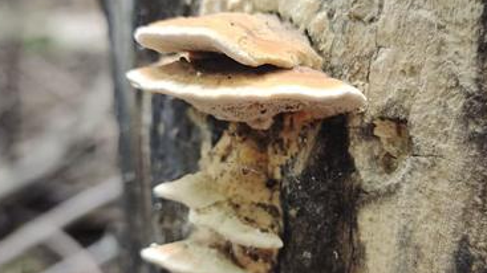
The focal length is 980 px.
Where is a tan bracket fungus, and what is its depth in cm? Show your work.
Location: (230, 40)
Edges: (136, 31), (320, 57)
Size in pixels = √((320 − 136)² + (57 − 31)²) = 186 px
Real size ≈ 4.0 cm
Depth = focal length × real size / size in pixels = 980 × 4.0 / 186 = 21.1 cm
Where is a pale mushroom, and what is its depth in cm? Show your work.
Location: (251, 90)
Edges: (129, 80), (365, 101)
Size in pixels = √((365 − 129)² + (101 − 80)²) = 237 px
Real size ≈ 5.0 cm
Depth = focal length × real size / size in pixels = 980 × 5.0 / 237 = 20.7 cm
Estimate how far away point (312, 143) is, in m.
0.234
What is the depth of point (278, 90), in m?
0.199
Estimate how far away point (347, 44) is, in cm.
22.7
